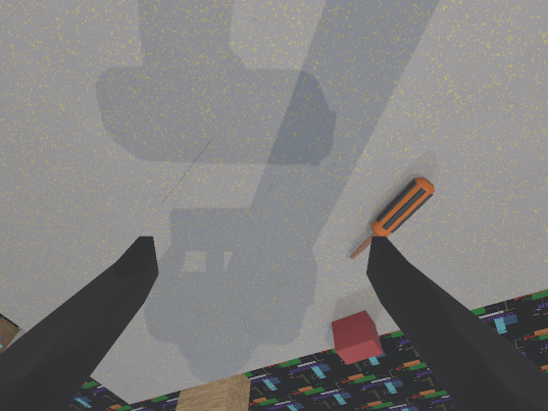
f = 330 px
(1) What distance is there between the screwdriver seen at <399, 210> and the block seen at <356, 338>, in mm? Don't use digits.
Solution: one hundred forty-seven millimetres
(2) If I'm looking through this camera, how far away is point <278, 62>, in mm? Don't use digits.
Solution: two hundred thirty-one millimetres
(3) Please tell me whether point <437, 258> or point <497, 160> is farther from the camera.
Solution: point <437, 258>
